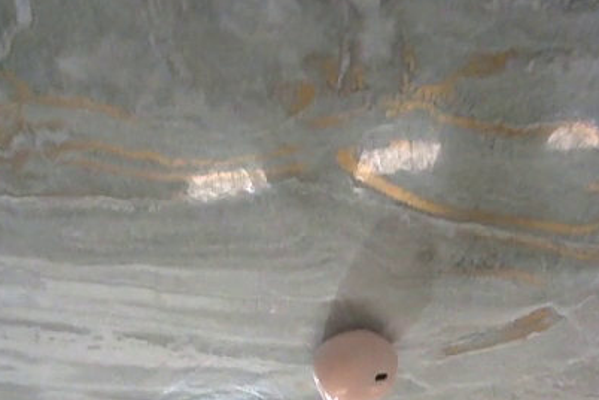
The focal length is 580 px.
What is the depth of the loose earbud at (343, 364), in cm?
11.7
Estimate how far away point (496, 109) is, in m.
0.084
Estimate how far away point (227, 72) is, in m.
0.085
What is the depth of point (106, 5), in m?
0.081
